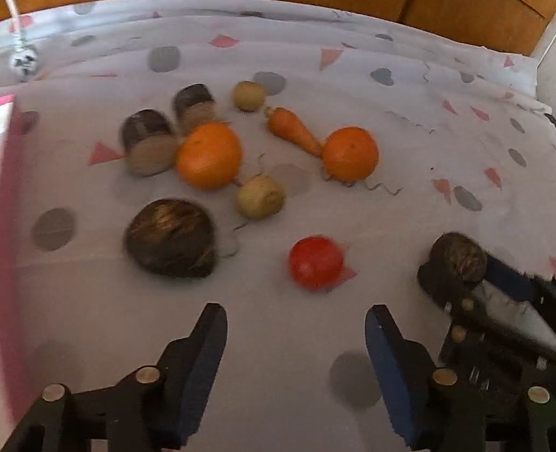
nearest to cam (the spot at (160, 83)|the tomato @ (315, 261)): The tomato @ (315, 261)
nearest to cam (the spot at (348, 109)|the spot at (49, 211)): The spot at (49, 211)
nearest to cam (the spot at (353, 171)|the spot at (284, 17)): The spot at (353, 171)
nearest to cam (the spot at (533, 374)|the spot at (367, 198)): The spot at (533, 374)
the tomato @ (315, 261)–the spot at (284, 17) distance: 36.5 centimeters
measured distance the spot at (160, 83) to the spot at (49, 211): 14.7 centimeters
